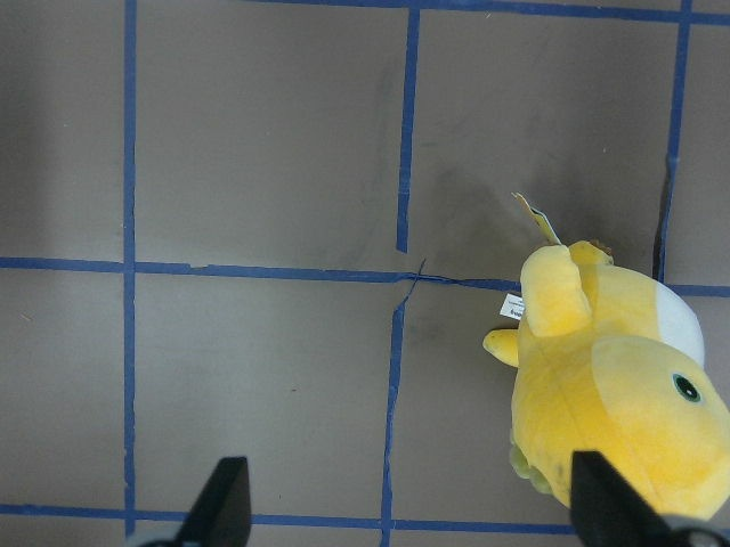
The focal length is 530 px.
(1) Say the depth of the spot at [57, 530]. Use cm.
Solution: 49.5 cm
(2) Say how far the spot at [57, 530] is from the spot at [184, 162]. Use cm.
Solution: 36.6 cm
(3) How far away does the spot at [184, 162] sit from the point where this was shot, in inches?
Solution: 18.0 in
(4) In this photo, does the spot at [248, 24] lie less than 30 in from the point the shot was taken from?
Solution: yes
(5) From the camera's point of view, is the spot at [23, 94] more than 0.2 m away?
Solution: yes
